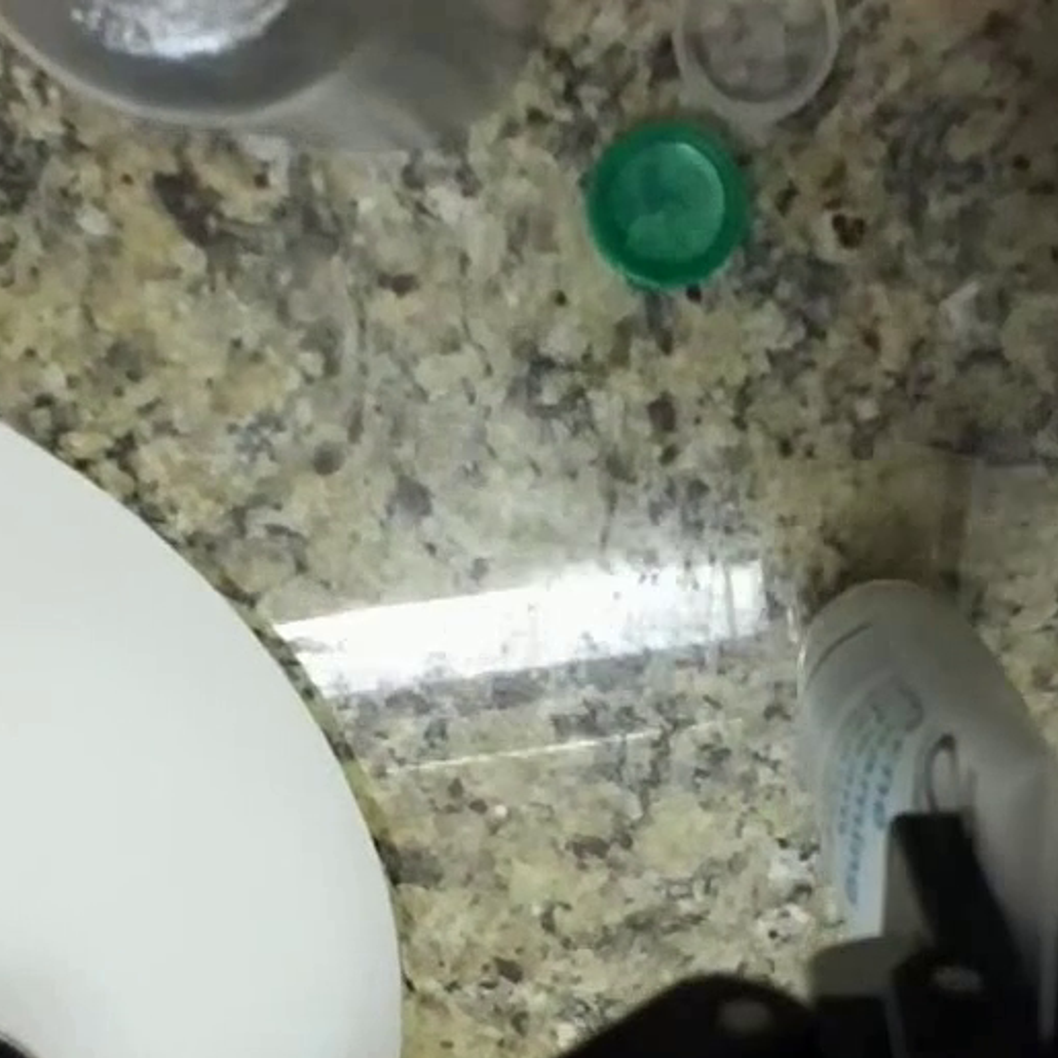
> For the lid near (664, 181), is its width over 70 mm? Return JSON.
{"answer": false}
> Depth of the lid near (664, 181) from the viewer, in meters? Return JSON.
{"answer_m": 0.296}
